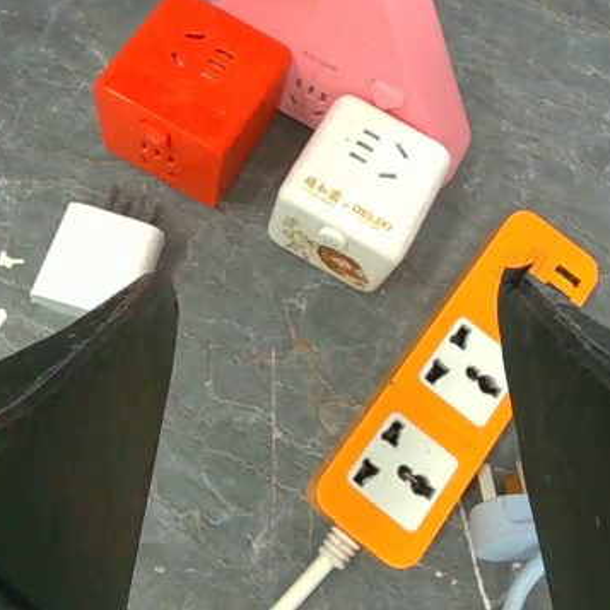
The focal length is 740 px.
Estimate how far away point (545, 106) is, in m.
0.395
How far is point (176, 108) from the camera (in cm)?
29.1
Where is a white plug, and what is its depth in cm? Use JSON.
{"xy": [371, 168], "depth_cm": 30.0}
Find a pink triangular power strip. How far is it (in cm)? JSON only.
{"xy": [356, 21], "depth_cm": 28.1}
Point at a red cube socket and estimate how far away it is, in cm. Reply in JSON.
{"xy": [190, 82], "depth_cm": 29.6}
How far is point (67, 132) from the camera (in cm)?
34.4
